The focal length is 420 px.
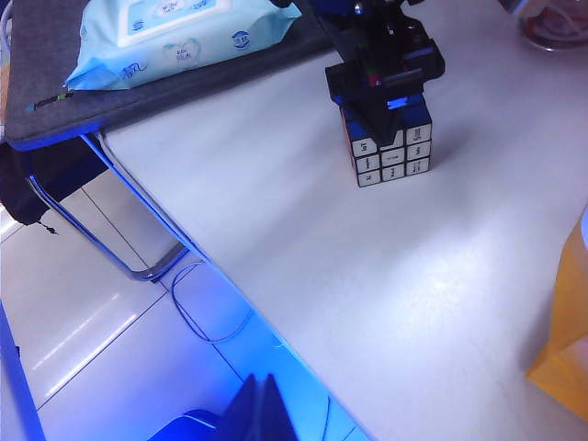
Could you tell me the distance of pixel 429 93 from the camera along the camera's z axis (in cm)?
37.9

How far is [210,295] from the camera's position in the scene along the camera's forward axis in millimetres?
1175

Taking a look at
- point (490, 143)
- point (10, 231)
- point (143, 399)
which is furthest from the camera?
point (10, 231)

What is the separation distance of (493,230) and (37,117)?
1.420 feet

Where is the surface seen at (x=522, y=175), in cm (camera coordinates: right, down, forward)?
(16.9, -3.3, 31.8)

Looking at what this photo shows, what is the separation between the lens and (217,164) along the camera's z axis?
1.264 feet

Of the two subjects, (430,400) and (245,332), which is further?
(245,332)

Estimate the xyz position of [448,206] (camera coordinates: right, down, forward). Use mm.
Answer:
(113, -10, 317)

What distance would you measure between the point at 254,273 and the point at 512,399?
18.7 centimetres

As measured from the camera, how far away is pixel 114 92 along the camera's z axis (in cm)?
42.4

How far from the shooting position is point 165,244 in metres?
1.297

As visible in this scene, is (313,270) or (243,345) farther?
(243,345)

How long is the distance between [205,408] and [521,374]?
3.069 ft

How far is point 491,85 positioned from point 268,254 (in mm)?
244

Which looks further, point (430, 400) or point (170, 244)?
point (170, 244)

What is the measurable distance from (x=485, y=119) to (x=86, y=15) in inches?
15.89

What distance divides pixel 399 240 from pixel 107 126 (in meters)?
0.317

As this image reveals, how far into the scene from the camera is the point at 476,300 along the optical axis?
278 millimetres

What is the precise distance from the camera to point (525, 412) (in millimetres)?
241

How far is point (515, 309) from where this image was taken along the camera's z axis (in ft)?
0.888

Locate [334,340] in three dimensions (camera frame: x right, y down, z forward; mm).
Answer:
(24, 82, 284)

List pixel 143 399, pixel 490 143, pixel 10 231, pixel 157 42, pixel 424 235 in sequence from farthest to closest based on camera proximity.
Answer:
1. pixel 10 231
2. pixel 143 399
3. pixel 157 42
4. pixel 490 143
5. pixel 424 235

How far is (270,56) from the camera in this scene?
1.375 ft
